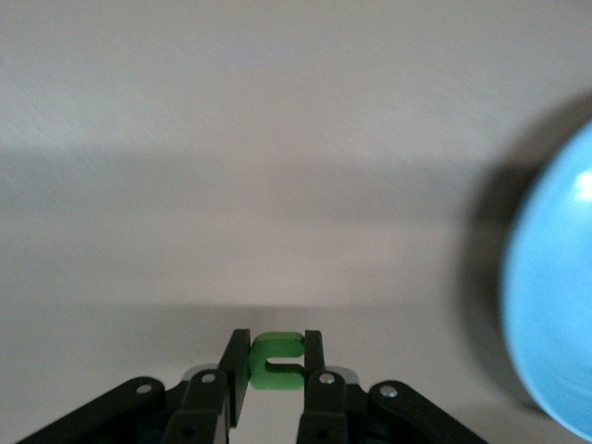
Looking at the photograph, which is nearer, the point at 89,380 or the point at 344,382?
the point at 344,382

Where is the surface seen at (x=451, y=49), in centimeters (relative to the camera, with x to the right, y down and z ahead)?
(7.2, -8.3, 16.6)

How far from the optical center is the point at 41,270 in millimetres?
173

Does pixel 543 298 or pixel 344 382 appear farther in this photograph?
pixel 543 298

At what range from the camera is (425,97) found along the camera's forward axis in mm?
169

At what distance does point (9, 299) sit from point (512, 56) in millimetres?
270

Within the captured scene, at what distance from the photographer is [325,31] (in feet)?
0.53

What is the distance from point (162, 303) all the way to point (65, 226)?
59 millimetres

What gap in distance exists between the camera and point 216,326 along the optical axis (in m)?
0.18

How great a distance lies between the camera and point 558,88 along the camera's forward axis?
172 mm

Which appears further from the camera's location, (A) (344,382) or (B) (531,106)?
(B) (531,106)

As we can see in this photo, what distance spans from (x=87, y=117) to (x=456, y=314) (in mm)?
206

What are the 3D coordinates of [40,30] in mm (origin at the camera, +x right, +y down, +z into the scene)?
(-113, -85, 155)

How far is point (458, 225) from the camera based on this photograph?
181mm

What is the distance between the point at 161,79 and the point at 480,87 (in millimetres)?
149

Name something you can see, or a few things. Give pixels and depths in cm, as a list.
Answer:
- green letter (260,358): 14.4 cm

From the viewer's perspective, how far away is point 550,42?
168 millimetres

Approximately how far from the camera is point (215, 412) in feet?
0.31
